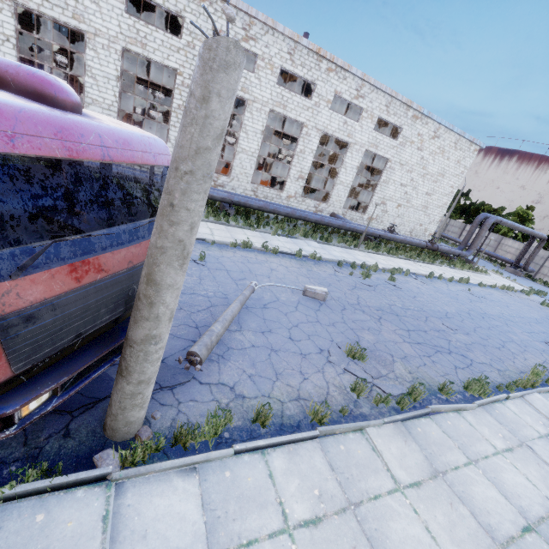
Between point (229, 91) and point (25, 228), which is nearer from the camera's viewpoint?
point (229, 91)

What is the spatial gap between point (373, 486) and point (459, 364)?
6.11 meters

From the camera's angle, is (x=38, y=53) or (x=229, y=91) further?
(x=38, y=53)

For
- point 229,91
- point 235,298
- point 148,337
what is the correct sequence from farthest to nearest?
point 235,298, point 148,337, point 229,91

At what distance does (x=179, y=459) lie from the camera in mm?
3570

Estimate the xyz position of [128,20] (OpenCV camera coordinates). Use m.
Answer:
(-7.77, -13.51, 14.58)

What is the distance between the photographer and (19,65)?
8.48ft

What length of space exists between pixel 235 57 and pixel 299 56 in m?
20.5

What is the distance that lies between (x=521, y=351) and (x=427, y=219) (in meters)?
21.5

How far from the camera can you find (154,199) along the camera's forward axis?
1437 cm

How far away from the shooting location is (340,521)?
142 inches

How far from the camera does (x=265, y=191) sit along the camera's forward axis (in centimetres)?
2164

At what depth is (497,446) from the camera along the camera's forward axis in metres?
5.76

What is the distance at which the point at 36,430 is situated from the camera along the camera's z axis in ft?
11.5

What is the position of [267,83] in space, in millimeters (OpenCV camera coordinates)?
(-485, -12689, 18250)

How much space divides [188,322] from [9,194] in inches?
150

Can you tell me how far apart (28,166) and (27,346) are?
3167 millimetres

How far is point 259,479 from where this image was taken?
379 centimetres

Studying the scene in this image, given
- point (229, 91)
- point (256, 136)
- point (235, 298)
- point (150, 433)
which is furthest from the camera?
point (256, 136)

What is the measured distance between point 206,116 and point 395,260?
2010 cm

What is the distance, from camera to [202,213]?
9.20ft

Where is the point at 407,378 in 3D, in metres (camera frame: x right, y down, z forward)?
(3.38, 2.65, 6.99)

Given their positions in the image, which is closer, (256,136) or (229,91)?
(229,91)
